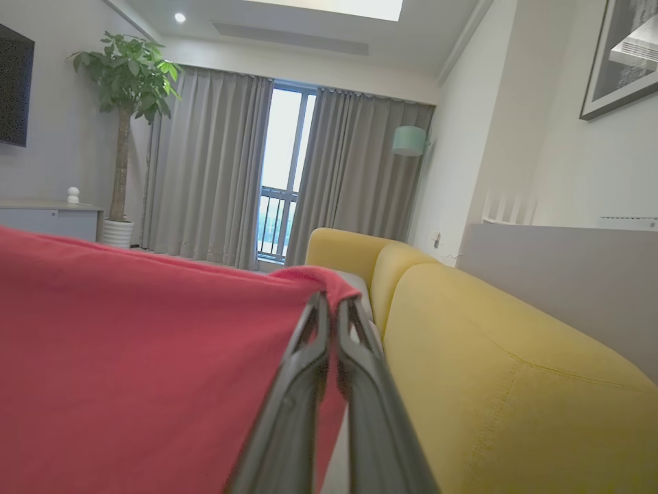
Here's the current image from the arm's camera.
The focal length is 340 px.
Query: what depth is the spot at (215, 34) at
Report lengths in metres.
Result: 3.624
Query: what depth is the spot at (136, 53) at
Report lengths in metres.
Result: 2.907
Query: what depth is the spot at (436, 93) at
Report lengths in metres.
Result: 3.518
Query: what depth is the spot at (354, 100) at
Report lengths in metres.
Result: 3.649
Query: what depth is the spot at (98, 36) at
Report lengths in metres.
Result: 2.921
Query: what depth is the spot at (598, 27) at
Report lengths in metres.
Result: 1.377
